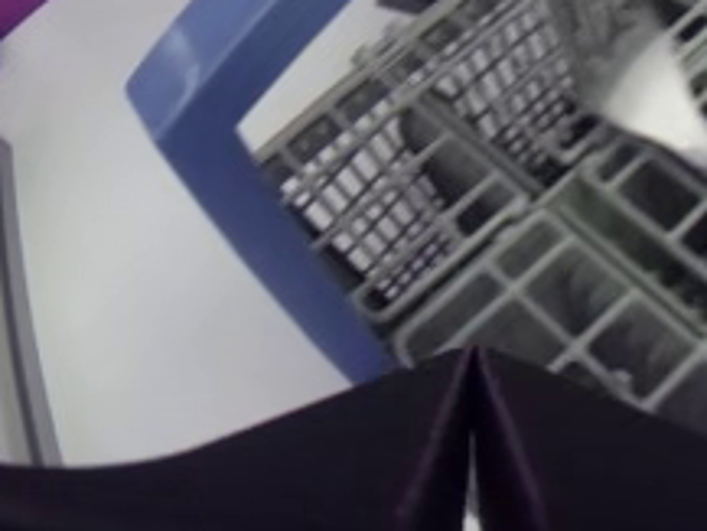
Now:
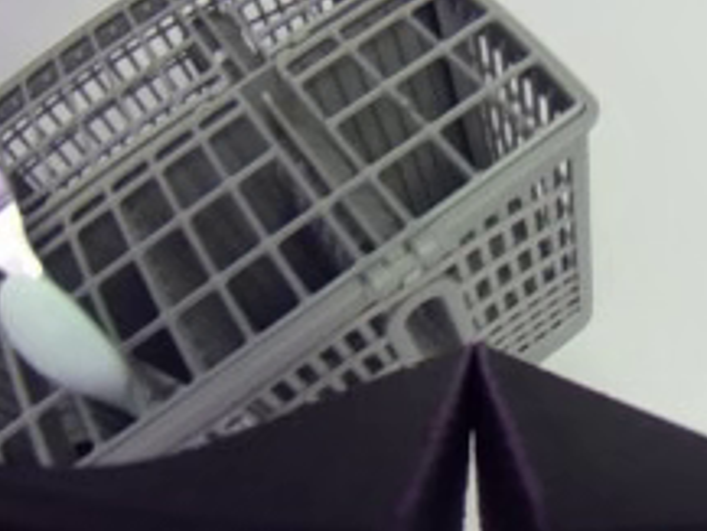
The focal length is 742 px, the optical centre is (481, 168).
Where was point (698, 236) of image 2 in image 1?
out of view
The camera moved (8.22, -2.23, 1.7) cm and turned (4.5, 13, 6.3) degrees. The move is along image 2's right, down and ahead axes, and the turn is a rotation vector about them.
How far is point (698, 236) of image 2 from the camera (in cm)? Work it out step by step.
In image 1: out of view, so can't triangulate
Depth by eye ≈ 27.7 cm
